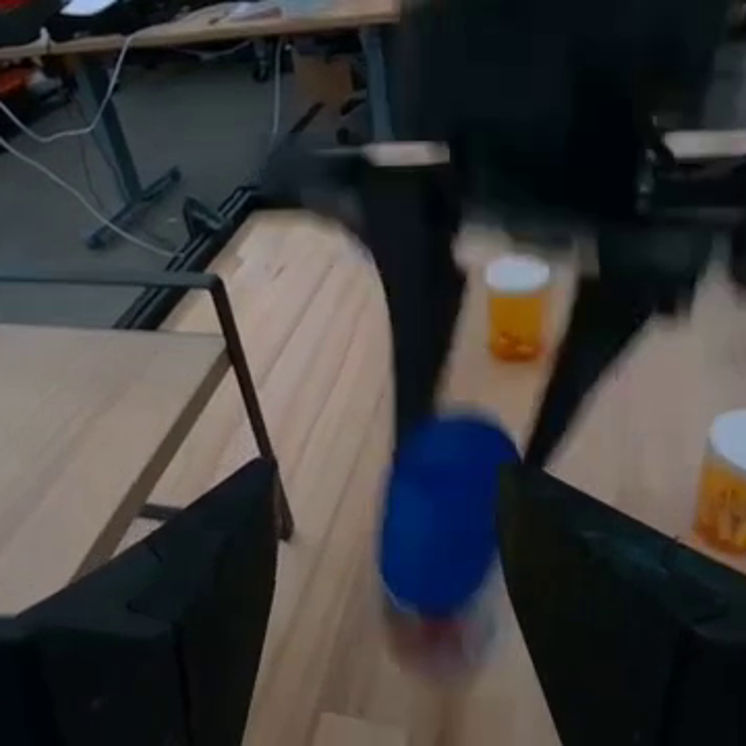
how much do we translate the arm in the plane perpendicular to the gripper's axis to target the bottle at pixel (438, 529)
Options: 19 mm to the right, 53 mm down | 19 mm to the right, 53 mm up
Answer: 19 mm to the right, 53 mm down
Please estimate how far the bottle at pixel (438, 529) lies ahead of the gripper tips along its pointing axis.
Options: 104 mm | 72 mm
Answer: 72 mm
